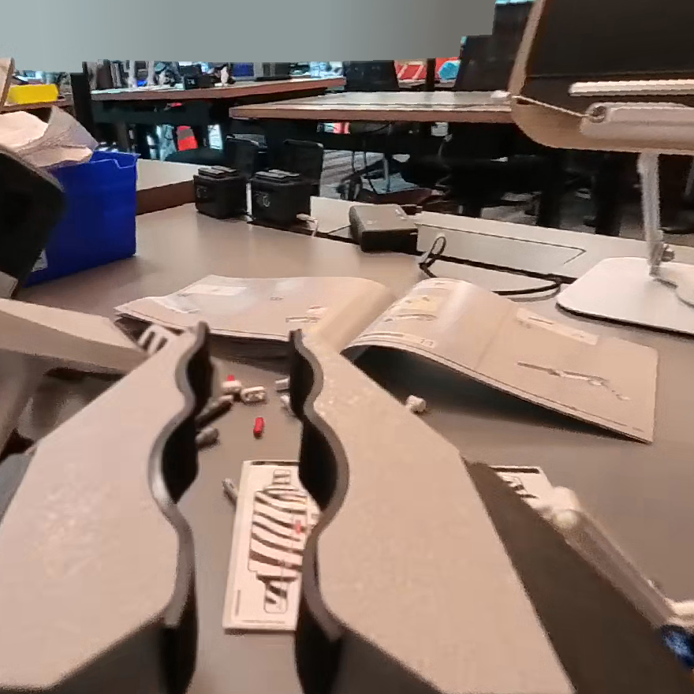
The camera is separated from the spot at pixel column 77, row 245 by 0.597 meters.
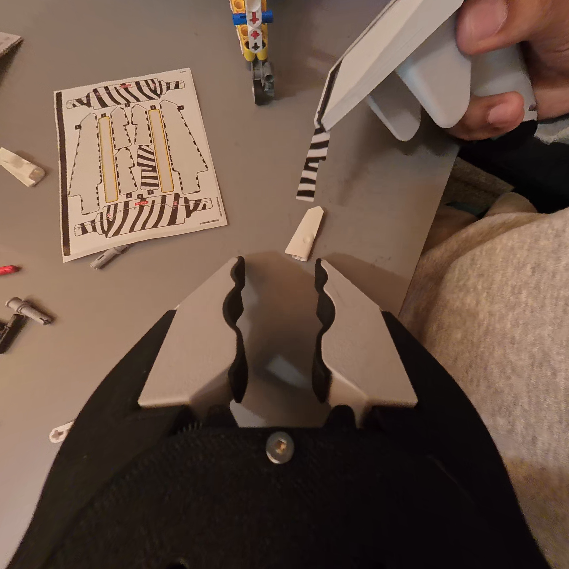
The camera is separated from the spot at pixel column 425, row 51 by 0.102 meters.
